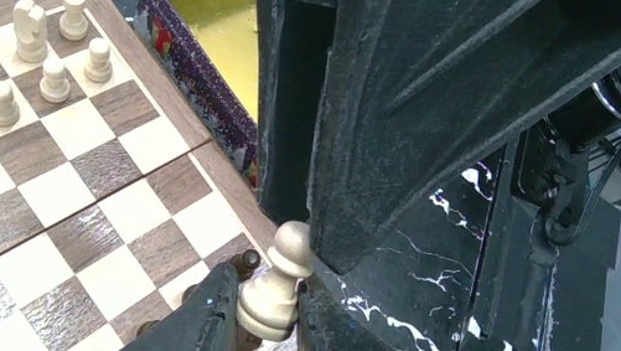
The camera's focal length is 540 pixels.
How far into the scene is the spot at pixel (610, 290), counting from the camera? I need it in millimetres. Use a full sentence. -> Measured from the camera, the spot at pixel (610, 290) is 456 mm away.
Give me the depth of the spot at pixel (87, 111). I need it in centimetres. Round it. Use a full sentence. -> The range from the camera to the spot at pixel (87, 111) is 31 cm.
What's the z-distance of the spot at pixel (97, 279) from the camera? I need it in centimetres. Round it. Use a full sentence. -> The depth of the spot at pixel (97, 279) is 27 cm.
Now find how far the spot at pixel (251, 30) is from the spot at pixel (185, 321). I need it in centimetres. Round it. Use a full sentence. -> The real-world distance between the spot at pixel (185, 321) and the spot at pixel (251, 30) is approximately 34 cm.
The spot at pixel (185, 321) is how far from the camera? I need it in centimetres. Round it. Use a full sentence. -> Relative to the camera, the spot at pixel (185, 321) sits at a depth of 10 cm.
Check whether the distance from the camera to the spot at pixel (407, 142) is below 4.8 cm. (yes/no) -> No
